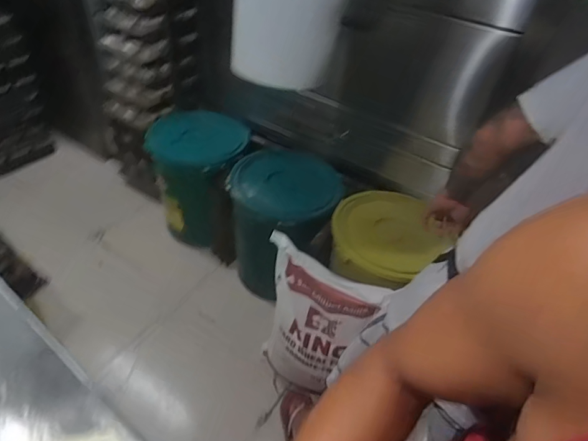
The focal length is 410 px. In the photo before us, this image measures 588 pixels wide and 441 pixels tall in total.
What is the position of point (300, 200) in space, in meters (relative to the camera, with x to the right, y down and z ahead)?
(0.024, -0.076, 1.582)

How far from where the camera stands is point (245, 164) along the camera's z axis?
1634mm

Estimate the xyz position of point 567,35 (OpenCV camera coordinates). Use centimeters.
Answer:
(75.7, -51.3, 116.6)

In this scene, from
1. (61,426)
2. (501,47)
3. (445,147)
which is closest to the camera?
(61,426)

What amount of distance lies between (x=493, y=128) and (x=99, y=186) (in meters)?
2.043

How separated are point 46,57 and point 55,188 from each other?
0.661m

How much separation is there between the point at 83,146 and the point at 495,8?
2.311m

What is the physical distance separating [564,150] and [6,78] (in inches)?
96.91

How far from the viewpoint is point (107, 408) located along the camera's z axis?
65.8cm

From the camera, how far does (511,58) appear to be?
4.043ft

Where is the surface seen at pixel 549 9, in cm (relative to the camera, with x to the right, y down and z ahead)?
(67.3, -55.6, 110.9)

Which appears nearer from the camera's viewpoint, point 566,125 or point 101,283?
point 566,125

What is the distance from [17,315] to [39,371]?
0.134 m

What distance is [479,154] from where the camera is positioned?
2.279ft

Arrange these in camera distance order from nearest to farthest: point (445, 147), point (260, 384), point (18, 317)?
point (18, 317) → point (445, 147) → point (260, 384)

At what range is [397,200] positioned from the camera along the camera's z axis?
160.6 cm

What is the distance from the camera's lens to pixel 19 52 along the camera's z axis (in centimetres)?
196.9

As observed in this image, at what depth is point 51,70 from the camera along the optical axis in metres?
2.090

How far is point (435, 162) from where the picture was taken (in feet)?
5.009

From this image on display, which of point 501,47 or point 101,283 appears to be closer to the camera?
point 501,47

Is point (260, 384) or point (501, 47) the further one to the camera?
point (260, 384)

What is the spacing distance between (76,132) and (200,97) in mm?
1047

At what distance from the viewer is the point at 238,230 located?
1752 millimetres
